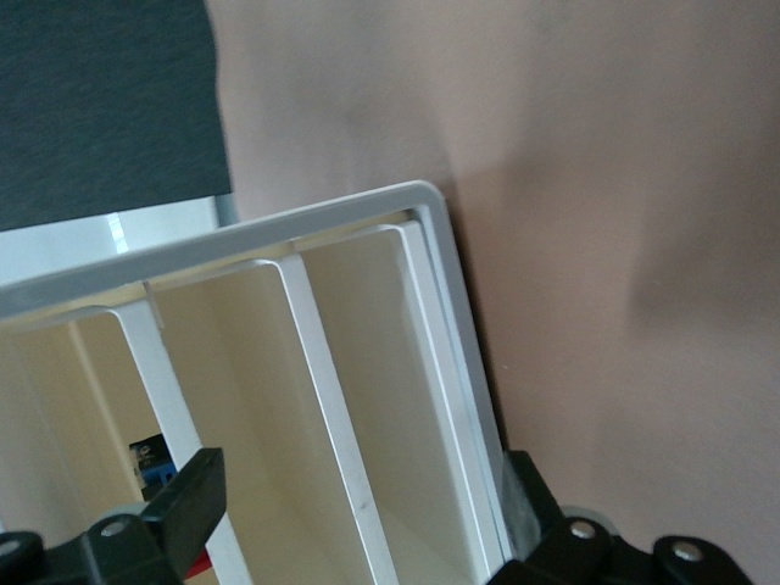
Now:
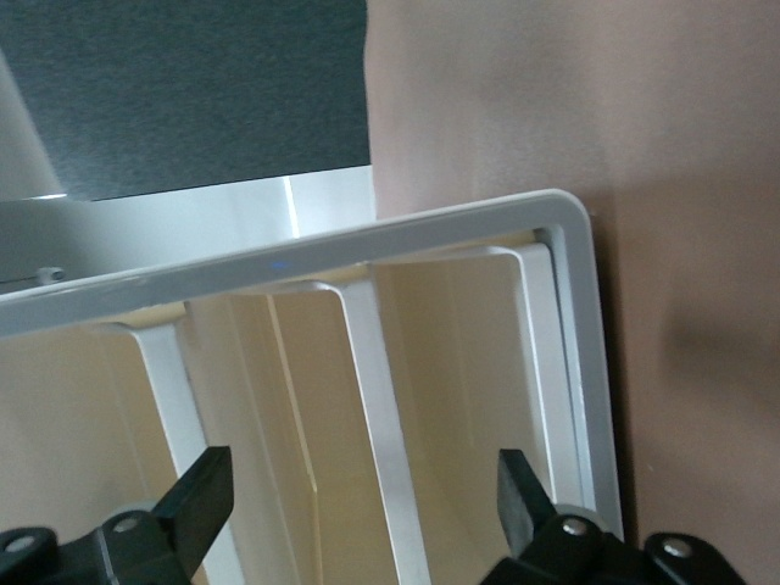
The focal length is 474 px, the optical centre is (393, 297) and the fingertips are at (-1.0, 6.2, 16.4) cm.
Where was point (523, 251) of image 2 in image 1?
[403, 226]
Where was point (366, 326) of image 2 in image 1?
[299, 289]
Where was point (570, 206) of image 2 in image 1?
[430, 192]
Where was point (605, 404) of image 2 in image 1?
[474, 346]
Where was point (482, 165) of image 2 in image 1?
[350, 172]
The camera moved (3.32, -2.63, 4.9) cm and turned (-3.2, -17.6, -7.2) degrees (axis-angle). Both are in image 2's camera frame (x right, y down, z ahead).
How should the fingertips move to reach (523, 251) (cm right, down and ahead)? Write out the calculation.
In image 1: (403, 226)
Lens distortion: small
Corrected for the turn = (403, 226) rotated by (3.2, 17.6, 7.2) degrees = (567, 205)
Parallax in y = 205 - 251 = -46 px
Pixels from centre = 205 - 297 = -92 px
Depth = (focal length × move down - pixels from centre × move ahead) / parallax = (474 × (-2.63) - (-92) × 4.9) / (-46) = (-1246.62 - (-450.8)) / (-46) = -795.82 / (-46) = 17.3 cm
Right of the camera = (x - centre x) × depth / focal length = (523 - 393) × 17.3 / 474 = 4.7 cm
Down from the camera = (y - centre y) × depth / focal length = (251 - 297) × 17.3 / 474 = -1.7 cm
Offset = (right, down, depth) - fingertips = (4.7, -1.7, 17.3) - (-1.0, 6.2, 16.4) = (5.7, -7.9, 0.9) cm
If I closed now, would that point be between the fingertips? no
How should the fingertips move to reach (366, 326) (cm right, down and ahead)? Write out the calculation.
In image 1: (299, 289)
Lens distortion: small
Corrected for the turn = (299, 289) rotated by (3.2, 17.6, 7.2) degrees = (449, 260)
Parallax in x = 449 - 366 = 83 px
Pixels from centre = 449 - 393 = 56 px
Depth = (focal length × move right - pixels from centre × move ahead) / parallax = (474 × 3.32 - 56 × 4.9) / 83 = (1573.68 - 274.4) / 83 = 1299.28 / 83 = 15.7 cm
Right of the camera = (x - centre x) × depth / focal length = (366 - 393) × 15.7 / 474 = -0.9 cm
Down from the camera = (y - centre y) × depth / focal length = (326 - 297) × 15.7 / 474 = 1.0 cm
Offset = (right, down, depth) - fingertips = (-0.9, 1.0, 15.7) - (-1.0, 6.2, 16.4) = (0.1, -5.2, -0.7) cm
If I closed now, would that point be between the fingertips? no
